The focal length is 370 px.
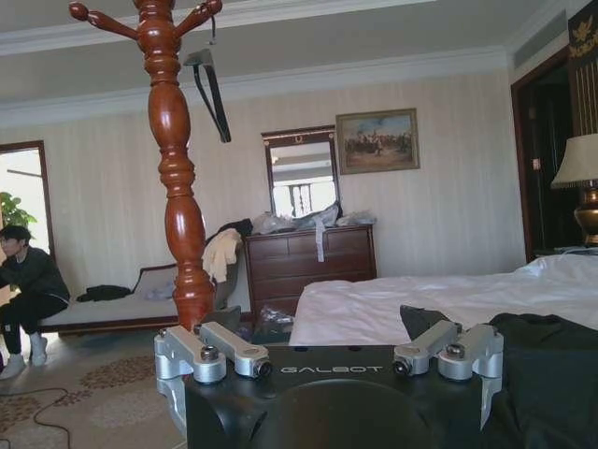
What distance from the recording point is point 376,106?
378.5 centimetres

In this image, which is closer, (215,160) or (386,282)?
(386,282)

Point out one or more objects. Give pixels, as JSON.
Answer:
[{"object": "hanger", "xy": [213, 89]}]

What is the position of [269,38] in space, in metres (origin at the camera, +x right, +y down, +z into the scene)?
(-0.265, -1.608, 3.100)

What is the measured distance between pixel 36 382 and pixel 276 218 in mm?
2210

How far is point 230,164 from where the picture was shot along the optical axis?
12.675ft

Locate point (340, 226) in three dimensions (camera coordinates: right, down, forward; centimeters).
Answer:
(35.9, -1.9, 333.5)

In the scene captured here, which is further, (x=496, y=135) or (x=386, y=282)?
(x=496, y=135)

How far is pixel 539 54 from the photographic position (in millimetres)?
3188

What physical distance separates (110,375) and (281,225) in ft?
5.89

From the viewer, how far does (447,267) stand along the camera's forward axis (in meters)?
3.78

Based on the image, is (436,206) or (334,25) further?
(436,206)

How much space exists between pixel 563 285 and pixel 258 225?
8.246 ft

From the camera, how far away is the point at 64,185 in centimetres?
396.4

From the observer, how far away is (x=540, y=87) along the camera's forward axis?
3.52 m

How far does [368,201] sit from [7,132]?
3989 millimetres

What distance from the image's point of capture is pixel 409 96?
3768 mm

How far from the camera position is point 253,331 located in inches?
127.34
